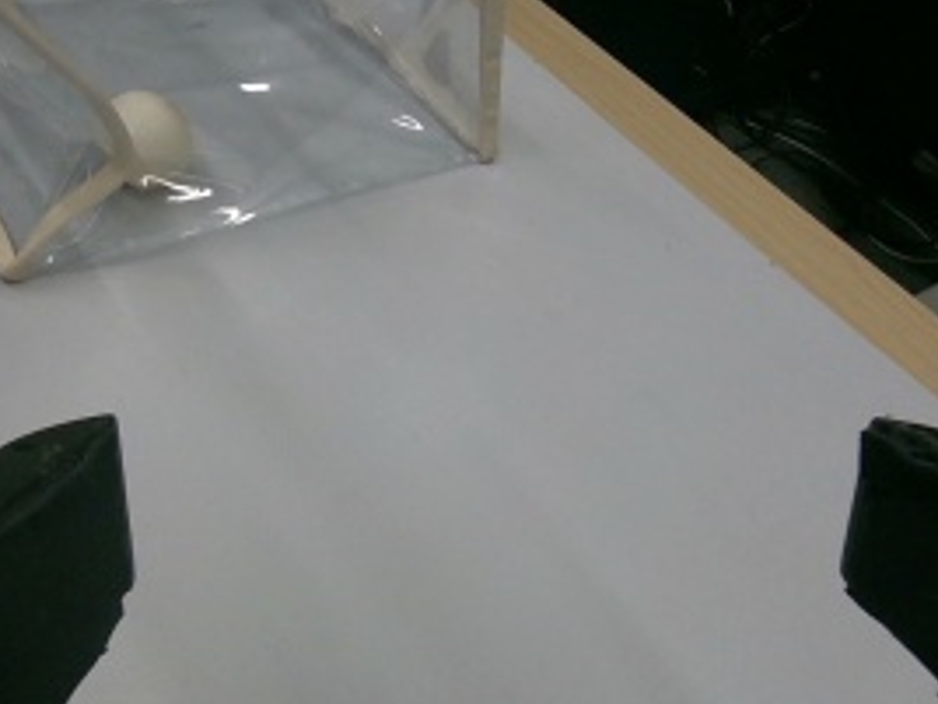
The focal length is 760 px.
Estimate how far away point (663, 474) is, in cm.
29.7
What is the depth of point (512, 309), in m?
0.34
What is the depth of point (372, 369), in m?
0.30
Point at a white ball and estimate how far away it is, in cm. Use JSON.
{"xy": [152, 120], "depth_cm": 31.6}
